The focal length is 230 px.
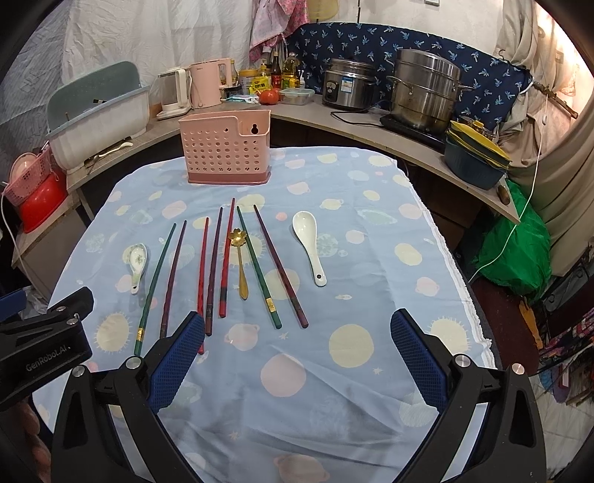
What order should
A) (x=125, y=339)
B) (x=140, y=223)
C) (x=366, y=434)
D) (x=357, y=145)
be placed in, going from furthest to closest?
(x=357, y=145)
(x=140, y=223)
(x=125, y=339)
(x=366, y=434)

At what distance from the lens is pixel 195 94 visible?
77.8cm

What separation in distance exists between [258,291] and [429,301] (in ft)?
0.762

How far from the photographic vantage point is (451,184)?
65.0 centimetres

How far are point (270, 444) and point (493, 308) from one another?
87.5cm

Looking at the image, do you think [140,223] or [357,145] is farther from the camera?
[357,145]

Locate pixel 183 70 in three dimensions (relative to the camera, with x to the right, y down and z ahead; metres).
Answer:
(-0.457, -0.714, 0.621)

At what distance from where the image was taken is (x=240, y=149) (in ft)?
1.333

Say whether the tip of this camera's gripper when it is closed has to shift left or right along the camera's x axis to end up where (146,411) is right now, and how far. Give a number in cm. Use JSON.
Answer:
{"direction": "left", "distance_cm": 4.4}

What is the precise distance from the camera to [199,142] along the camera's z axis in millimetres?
397

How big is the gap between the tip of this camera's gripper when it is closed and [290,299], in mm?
159

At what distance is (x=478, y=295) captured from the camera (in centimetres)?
65.3

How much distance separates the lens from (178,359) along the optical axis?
0.255 ft

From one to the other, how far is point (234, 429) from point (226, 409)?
0.023 meters

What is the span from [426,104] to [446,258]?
0.662 m

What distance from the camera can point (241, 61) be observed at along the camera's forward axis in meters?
0.959

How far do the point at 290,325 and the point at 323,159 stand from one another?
0.414 metres

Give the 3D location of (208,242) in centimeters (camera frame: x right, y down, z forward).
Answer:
(-14.3, -1.2, 34.7)

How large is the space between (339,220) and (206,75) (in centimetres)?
91.1

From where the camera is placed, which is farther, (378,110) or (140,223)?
(378,110)

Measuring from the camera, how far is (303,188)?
446mm

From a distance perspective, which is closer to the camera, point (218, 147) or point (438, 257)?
point (438, 257)

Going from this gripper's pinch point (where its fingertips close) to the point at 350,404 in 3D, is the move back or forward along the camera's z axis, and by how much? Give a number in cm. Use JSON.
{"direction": "forward", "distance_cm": 6.4}

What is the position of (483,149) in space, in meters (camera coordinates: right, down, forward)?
(0.509, -0.276, 0.437)

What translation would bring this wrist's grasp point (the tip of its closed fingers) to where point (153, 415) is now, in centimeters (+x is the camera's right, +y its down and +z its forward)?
(-4.2, 1.0, -8.8)

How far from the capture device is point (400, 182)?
1.545 ft

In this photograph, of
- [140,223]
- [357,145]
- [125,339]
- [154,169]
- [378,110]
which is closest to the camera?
[125,339]
